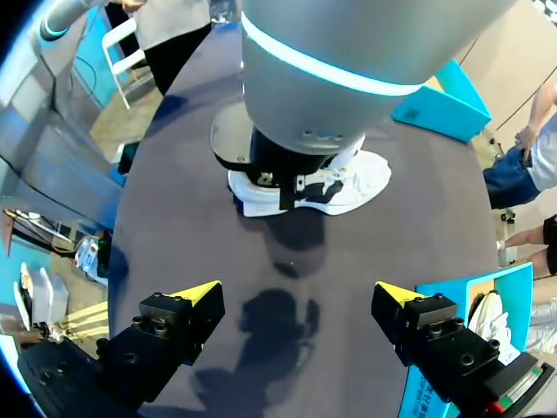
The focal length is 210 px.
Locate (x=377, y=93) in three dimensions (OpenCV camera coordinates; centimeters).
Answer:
(3.7, -4.5, 6.6)

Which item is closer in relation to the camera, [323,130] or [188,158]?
[323,130]

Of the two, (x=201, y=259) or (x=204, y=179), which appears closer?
(x=201, y=259)

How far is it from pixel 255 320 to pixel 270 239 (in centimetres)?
14.5

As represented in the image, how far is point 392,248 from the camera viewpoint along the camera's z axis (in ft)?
1.161

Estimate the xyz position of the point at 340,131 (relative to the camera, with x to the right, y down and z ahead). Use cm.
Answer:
(3.2, -4.0, 10.1)

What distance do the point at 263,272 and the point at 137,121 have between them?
189.3cm

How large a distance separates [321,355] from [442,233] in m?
0.359

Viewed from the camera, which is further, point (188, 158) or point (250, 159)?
point (188, 158)

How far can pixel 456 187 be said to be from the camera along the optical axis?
1.295ft

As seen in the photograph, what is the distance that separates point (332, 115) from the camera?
0.086 meters

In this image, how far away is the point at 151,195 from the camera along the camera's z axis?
0.394 m

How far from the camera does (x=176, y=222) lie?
0.375 metres

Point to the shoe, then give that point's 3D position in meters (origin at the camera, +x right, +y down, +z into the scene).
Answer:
(350,186), at (0.119, -0.038, 0.333)

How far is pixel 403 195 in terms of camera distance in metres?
0.388

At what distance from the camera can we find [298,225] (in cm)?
37.1

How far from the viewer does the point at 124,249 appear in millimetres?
356

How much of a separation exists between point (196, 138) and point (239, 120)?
0.294 meters
